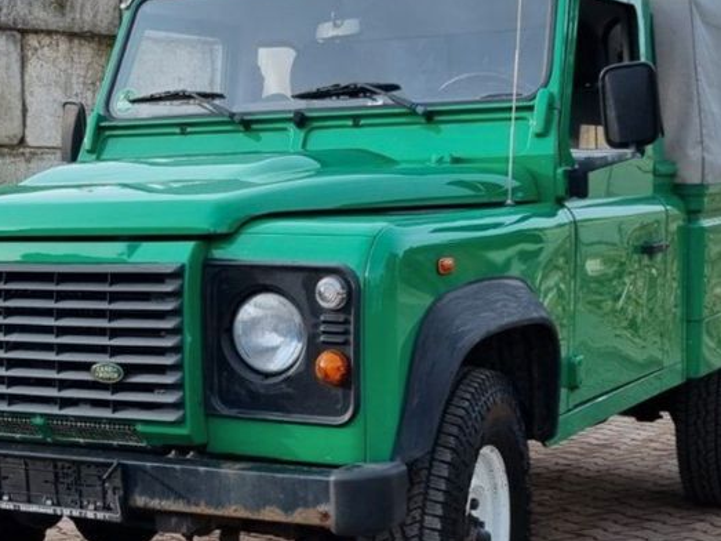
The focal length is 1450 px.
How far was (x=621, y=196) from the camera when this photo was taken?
5.32 meters

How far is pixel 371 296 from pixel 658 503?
12.4ft

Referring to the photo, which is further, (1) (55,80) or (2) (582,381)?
(1) (55,80)

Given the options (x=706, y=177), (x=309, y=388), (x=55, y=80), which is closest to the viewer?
(x=309, y=388)

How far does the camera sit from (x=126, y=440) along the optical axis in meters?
3.73

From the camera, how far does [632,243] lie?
5.21 m

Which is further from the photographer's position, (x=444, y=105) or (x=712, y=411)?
(x=712, y=411)

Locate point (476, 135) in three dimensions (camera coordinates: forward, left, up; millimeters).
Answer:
(4791, -381, 443)

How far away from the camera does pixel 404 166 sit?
4713mm

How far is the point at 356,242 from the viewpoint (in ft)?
11.7

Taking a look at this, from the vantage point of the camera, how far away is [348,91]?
4921 millimetres

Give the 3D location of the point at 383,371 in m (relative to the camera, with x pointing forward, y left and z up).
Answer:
(3.54, -0.06, -0.25)

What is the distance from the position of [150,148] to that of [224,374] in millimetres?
1803

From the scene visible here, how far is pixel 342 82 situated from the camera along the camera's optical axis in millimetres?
4987

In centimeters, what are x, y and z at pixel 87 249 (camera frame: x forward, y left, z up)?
(374, 71, 6)

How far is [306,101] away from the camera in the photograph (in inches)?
197

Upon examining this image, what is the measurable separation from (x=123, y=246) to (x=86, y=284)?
0.46ft

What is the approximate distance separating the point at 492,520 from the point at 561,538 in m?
2.04

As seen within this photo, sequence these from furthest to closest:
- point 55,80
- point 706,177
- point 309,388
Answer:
point 55,80, point 706,177, point 309,388

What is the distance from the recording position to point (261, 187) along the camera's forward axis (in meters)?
3.89

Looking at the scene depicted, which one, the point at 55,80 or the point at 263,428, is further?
the point at 55,80

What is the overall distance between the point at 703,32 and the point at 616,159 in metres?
1.08

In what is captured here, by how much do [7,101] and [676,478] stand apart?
5395 mm
